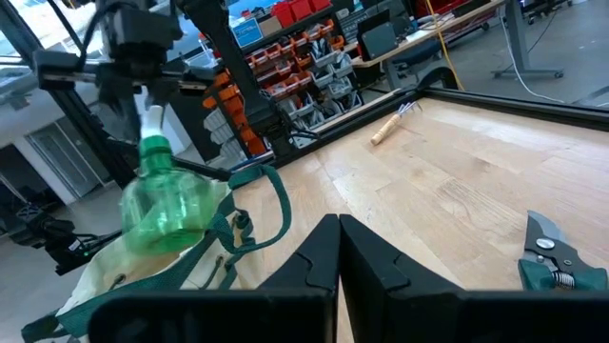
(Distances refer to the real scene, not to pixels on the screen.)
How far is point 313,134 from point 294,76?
1.86 metres

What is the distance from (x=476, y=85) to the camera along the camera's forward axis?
3227mm

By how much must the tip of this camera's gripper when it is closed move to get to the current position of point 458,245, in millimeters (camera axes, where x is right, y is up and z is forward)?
(142, -53, 195)

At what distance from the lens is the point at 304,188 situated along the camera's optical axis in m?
0.59

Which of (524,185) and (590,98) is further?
(590,98)

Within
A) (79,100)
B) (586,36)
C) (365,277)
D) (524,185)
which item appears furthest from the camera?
(586,36)

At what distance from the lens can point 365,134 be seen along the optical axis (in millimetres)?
701

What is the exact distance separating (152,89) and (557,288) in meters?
0.43

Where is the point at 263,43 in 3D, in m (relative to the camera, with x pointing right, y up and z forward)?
(-0.337, 1.010, 2.359)

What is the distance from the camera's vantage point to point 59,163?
4742mm

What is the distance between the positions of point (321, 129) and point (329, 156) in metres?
0.18

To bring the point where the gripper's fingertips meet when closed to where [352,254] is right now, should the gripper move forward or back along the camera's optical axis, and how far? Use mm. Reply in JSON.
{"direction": "back", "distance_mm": 30}

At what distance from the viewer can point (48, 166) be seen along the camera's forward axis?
4.68m

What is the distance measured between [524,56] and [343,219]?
359.6 centimetres

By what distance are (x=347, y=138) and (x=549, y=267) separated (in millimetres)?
538

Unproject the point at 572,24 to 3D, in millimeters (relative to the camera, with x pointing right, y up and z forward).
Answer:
(3121, 1752, 3543)

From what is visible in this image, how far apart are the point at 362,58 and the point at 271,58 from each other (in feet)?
2.42

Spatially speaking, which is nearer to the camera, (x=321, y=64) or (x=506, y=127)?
(x=506, y=127)

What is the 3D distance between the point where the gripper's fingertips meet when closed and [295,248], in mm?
330

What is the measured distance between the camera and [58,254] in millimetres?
771

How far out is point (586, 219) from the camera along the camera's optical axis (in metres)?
0.27

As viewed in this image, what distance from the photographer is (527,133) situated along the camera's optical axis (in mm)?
419

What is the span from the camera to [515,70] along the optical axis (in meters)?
2.98

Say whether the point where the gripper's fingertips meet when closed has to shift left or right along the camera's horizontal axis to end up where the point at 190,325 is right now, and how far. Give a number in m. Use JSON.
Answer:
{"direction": "left", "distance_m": 0.024}

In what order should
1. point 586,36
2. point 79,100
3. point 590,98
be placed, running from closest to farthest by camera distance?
point 79,100 < point 590,98 < point 586,36

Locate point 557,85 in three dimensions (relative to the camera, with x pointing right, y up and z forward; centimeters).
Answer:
(207.0, 72.9, 248.9)
